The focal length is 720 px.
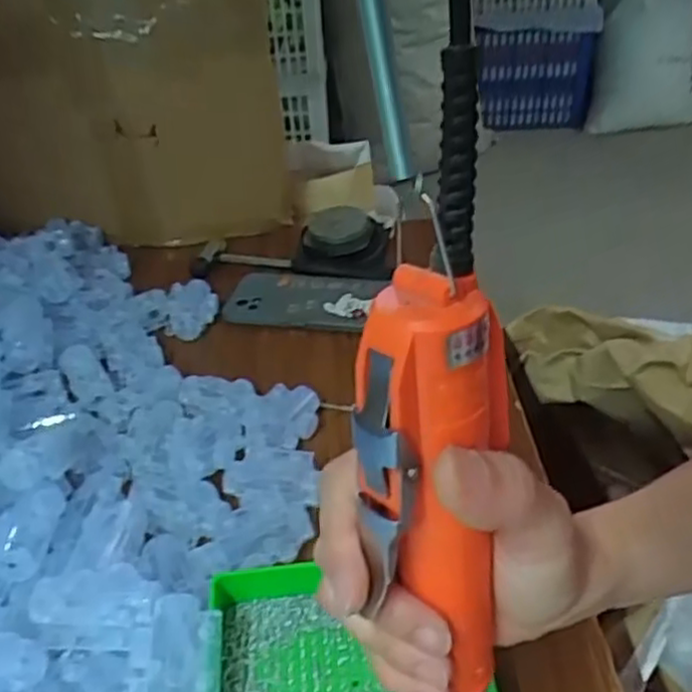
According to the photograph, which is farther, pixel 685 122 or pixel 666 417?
pixel 685 122

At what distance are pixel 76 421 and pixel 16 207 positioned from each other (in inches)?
15.33

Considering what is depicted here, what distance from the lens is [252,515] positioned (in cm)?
47.4

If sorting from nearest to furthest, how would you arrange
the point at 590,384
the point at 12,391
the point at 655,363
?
1. the point at 12,391
2. the point at 655,363
3. the point at 590,384

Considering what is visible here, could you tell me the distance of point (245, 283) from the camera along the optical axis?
2.380ft

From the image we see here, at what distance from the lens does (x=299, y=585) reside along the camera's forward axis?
43.5cm

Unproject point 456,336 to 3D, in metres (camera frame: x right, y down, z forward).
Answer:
(0.030, -0.003, 0.193)

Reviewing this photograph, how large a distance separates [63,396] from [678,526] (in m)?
0.471

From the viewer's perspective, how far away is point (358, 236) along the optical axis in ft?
2.454

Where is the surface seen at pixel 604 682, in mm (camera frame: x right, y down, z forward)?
(142, 185, 396)

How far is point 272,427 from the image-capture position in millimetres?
533

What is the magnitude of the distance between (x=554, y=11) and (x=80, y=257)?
180.8 cm

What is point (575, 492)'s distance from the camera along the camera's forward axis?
3.824ft

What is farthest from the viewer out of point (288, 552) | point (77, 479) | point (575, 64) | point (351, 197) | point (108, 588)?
point (575, 64)

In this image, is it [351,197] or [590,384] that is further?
[351,197]

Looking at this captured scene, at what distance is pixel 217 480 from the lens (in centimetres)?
51.1

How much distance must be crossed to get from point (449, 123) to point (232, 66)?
0.539 meters

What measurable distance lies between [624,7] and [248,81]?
1.802 meters

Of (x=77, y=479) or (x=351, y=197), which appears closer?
(x=77, y=479)

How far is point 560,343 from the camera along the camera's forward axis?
75.8 cm

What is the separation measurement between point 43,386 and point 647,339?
0.537m

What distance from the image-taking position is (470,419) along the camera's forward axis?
0.209 m

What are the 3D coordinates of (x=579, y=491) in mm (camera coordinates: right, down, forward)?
(379, 236, 1168)
